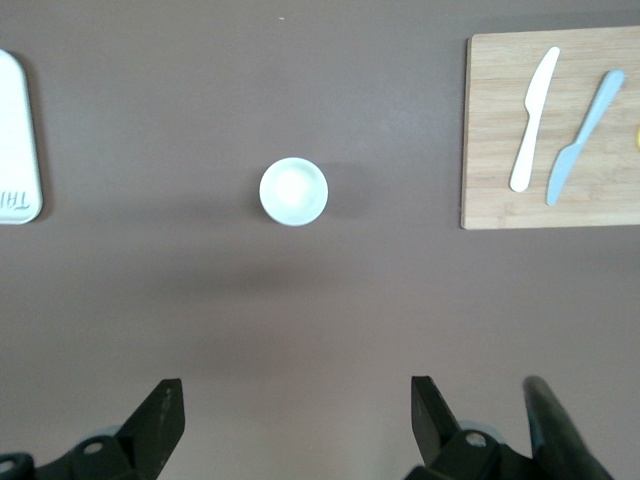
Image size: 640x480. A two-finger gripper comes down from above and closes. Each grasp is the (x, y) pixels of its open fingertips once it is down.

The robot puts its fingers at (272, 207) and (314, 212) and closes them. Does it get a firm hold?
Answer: No

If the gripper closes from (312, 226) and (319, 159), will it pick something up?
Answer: Yes

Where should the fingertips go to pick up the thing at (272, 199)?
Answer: [[277, 157], [282, 226]]

